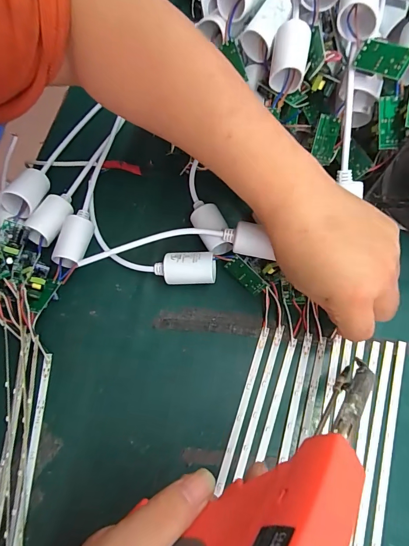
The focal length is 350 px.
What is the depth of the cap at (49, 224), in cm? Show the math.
Opposite edges: (66, 195), (31, 241)
Actual size: about 5.4 cm
Size in pixels = sqrt((66 - 31)^2 + (241 - 195)^2) = 58 px
Distance = focal length * actual size / size in pixels = 350 * 5.4 / 58 = 32.6 cm
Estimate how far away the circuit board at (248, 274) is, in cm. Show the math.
Opposite edges: (229, 258), (262, 291)
Actual size: about 4.1 cm
Size in pixels = sqrt((262 - 229)^2 + (291 - 258)^2) = 47 px
Distance = focal length * actual size / size in pixels = 350 * 4.1 / 47 = 30.5 cm
